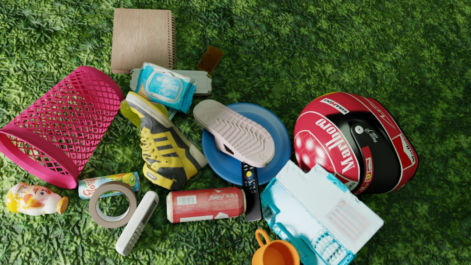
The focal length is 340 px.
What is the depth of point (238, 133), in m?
0.769
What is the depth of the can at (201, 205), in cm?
74.3
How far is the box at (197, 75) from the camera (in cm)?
87.8
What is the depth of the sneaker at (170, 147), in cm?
73.1
